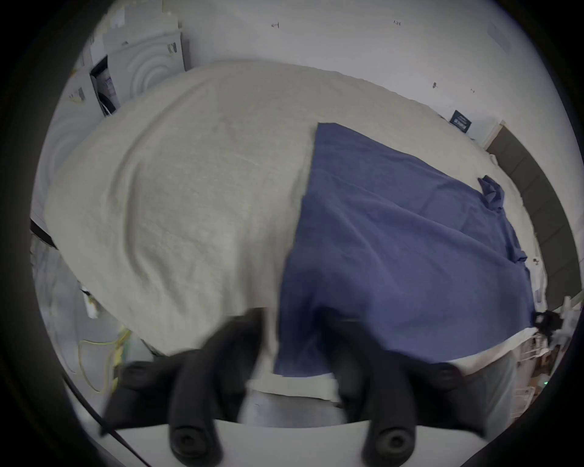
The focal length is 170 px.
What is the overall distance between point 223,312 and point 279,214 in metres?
0.102

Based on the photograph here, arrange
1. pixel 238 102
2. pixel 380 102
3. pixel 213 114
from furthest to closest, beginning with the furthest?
pixel 380 102
pixel 238 102
pixel 213 114

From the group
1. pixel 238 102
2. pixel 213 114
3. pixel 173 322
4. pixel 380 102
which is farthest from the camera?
pixel 380 102

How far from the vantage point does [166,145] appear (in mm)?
201

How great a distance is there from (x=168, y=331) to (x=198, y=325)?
0.122 feet

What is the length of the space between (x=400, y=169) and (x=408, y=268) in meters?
0.154

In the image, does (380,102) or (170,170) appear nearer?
(170,170)

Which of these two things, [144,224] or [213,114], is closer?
[144,224]

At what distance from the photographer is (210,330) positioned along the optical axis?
0.388ft

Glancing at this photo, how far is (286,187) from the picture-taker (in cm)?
18.1

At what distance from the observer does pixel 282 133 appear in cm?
22.8

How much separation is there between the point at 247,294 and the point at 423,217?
0.216 meters

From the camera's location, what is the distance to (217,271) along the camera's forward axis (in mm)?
136

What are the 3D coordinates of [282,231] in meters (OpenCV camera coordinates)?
(-0.010, -0.002, 0.158)

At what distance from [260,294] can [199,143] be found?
223 mm

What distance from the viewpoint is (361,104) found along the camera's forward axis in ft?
1.102

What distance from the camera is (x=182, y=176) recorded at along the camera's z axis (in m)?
0.176

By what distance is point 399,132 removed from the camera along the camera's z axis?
0.292 metres

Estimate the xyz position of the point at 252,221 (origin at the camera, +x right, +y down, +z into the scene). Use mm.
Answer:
(-38, -12, 159)

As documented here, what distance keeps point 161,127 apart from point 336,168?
0.333m

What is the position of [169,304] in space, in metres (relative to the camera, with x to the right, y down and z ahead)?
(-0.111, 0.063, 0.121)

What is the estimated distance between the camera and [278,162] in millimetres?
198
